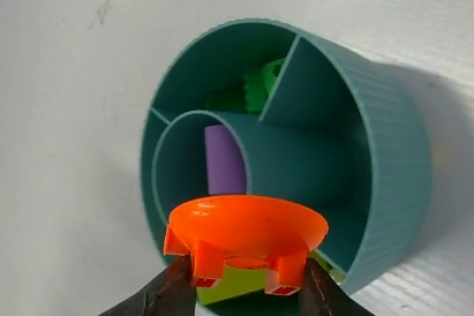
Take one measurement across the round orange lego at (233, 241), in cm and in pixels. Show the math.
Real size ≈ 4.4 cm
Endpoints: (166, 234), (310, 250)
Size in the image = √((310 − 166)² + (250 − 234)²) = 145 px
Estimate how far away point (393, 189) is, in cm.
19.3
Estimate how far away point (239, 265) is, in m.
0.138
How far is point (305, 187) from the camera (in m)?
0.215
